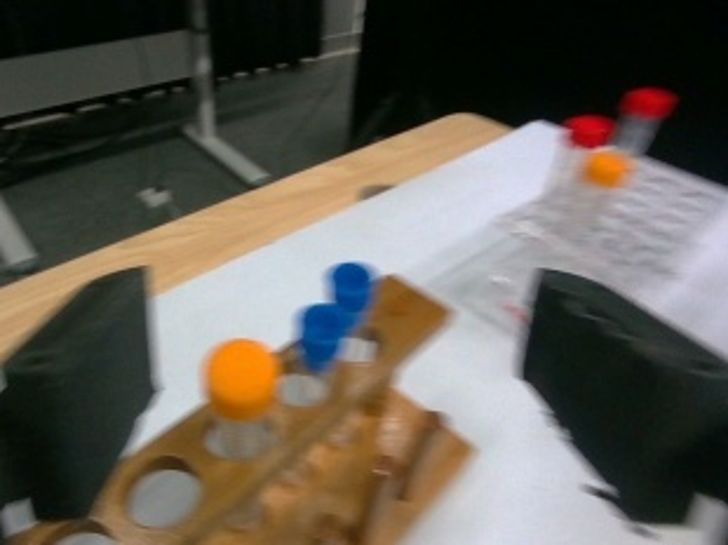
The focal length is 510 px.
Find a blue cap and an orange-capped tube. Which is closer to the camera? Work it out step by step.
Blue cap: pixel (322, 320), depth ≈ 16.0 cm
Orange-capped tube: pixel (240, 367), depth ≈ 13.8 cm
Comparison: 13.8 < 16.0
Closer: orange-capped tube
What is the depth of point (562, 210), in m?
0.306
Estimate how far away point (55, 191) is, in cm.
161.0
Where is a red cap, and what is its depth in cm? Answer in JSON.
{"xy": [649, 102], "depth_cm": 31.1}
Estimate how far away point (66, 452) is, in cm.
6.6
